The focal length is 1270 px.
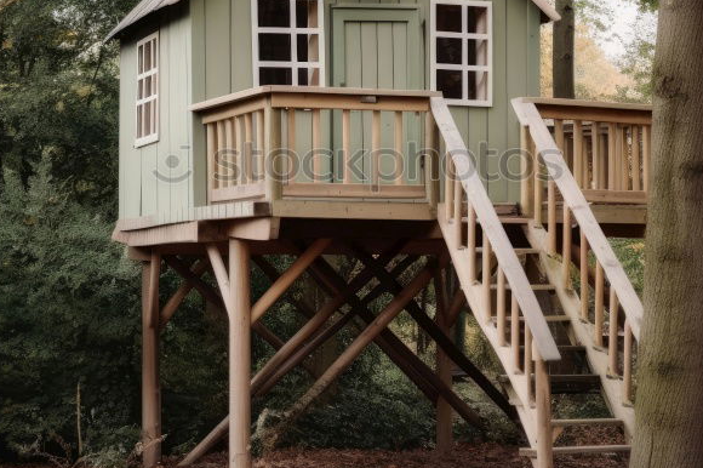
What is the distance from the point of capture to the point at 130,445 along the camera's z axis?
15.3m

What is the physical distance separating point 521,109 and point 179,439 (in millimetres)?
7533

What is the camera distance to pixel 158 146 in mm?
13893

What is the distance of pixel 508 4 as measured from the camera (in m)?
13.7

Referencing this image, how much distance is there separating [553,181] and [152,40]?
17.5 feet

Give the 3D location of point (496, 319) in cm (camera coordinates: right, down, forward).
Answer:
(118, 70, 1043)

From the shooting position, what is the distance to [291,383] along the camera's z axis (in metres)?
17.8

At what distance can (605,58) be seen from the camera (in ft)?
173

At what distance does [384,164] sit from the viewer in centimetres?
1274

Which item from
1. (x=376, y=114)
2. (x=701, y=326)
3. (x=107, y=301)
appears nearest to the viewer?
(x=701, y=326)

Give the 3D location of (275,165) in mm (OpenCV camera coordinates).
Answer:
(-672, -608, 11237)

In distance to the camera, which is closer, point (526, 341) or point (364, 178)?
point (526, 341)

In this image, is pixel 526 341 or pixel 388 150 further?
pixel 388 150

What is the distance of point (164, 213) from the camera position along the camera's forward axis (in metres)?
13.7

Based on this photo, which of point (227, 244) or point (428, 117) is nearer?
point (428, 117)

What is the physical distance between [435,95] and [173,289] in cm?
731

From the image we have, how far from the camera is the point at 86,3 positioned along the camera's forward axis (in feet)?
63.5

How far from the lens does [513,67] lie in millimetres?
13611

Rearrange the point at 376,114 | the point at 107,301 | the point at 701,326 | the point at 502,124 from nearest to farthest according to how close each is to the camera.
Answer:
the point at 701,326 → the point at 376,114 → the point at 502,124 → the point at 107,301

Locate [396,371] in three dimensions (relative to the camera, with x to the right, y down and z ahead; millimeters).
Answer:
(925, 2793, 26007)

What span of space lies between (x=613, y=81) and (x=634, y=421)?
45.1 meters

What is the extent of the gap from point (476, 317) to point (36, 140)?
433 inches

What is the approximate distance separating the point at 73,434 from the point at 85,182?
17.8 feet
